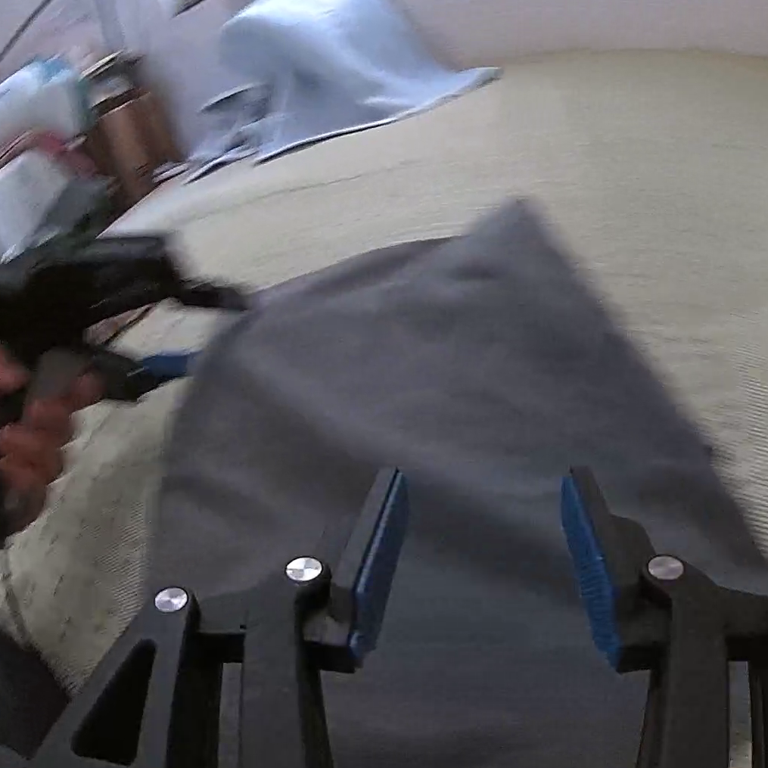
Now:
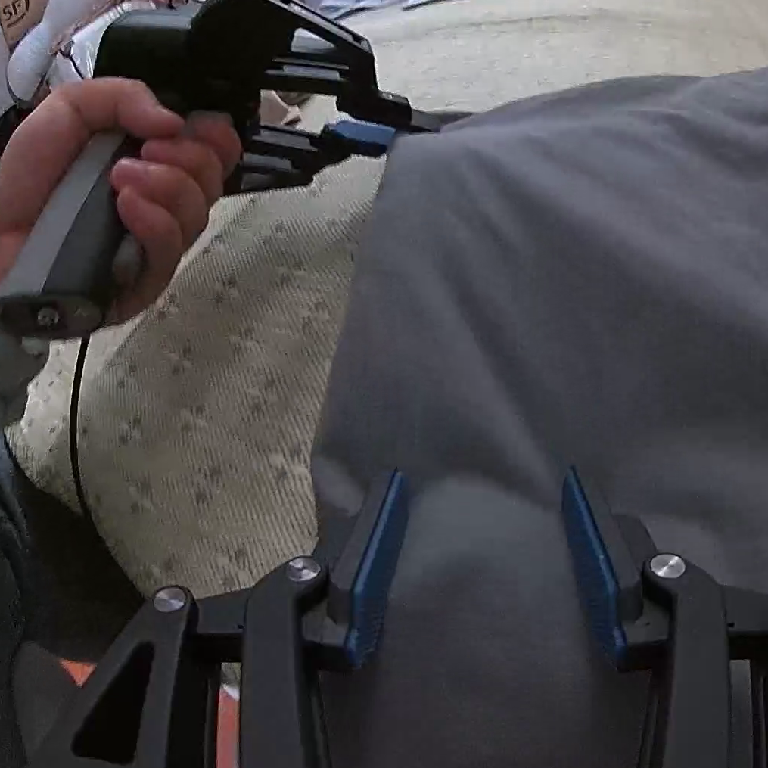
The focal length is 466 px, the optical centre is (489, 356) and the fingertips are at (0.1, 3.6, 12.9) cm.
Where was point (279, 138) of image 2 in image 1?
[112, 362]
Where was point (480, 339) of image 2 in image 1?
[224, 514]
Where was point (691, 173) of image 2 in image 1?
[391, 342]
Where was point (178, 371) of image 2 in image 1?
[79, 536]
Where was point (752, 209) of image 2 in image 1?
[430, 368]
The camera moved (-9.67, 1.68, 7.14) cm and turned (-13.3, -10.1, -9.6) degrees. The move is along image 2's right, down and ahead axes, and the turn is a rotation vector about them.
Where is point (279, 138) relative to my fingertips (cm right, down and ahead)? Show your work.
In image 1: (112, 362)
Lens distortion: too large to triangulate
Depth by eye ~ 21.9 cm
Right of the camera ~ -11.7 cm
Down from the camera ~ -12.1 cm
From the fingertips = (right, down, depth) - fingertips = (-11.7, -12.1, 21.9) - (0.1, 3.6, 12.9) = (-11.8, -15.7, 9.0) cm
Between the fingers? no
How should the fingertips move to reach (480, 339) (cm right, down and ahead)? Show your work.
In image 1: (224, 514)
Lens distortion: too large to triangulate
Depth by eye ~ 14.9 cm
Right of the camera = (x - centre x) * depth / focal length = (480 - 489) * 14.9 / 466 = -0.3 cm
Down from the camera = (y - centre y) * depth / focal length = (339 - 356) * 14.9 / 466 = -0.5 cm
From the fingertips = (right, down, depth) - fingertips = (-0.3, -0.5, 14.9) - (0.1, 3.6, 12.9) = (-0.4, -4.1, 2.0) cm
Between the fingers? no
